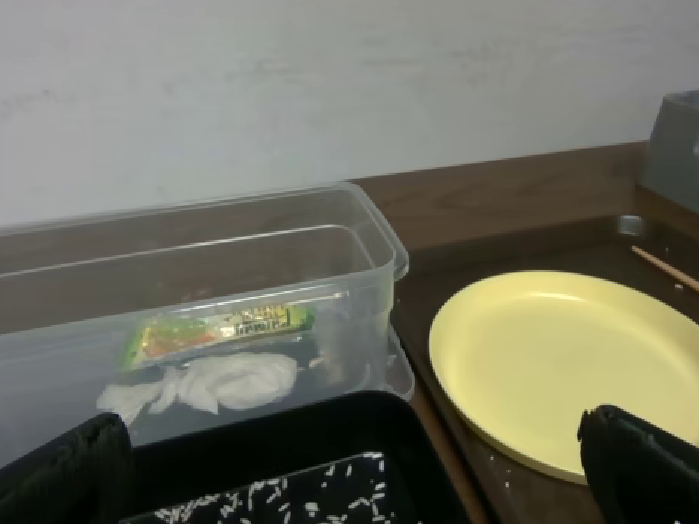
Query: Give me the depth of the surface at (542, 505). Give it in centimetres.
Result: roughly 24.4 centimetres
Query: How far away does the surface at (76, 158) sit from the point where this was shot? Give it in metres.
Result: roughly 0.539 metres
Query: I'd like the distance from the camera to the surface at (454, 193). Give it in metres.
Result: roughly 0.574 metres
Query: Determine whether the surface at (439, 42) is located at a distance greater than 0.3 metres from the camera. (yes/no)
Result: yes
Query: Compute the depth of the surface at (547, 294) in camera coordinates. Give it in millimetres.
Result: roughly 378 millimetres
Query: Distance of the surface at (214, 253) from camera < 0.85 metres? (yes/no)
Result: yes
